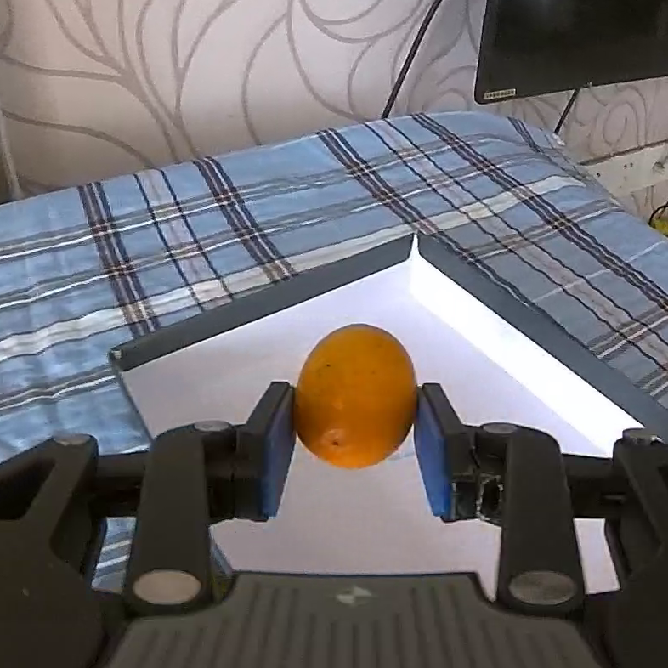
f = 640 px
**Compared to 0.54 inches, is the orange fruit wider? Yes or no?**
yes

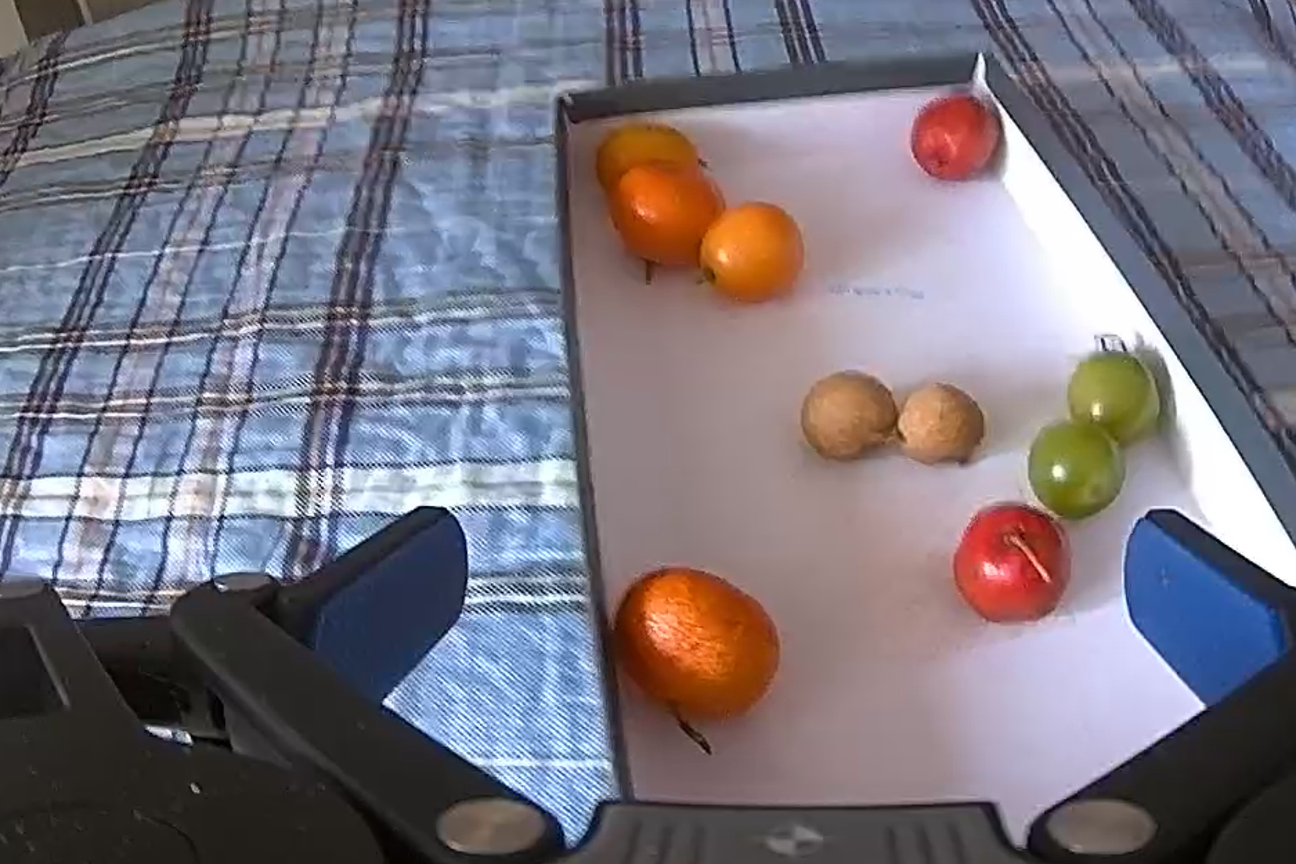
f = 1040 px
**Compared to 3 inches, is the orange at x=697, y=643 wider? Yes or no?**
no

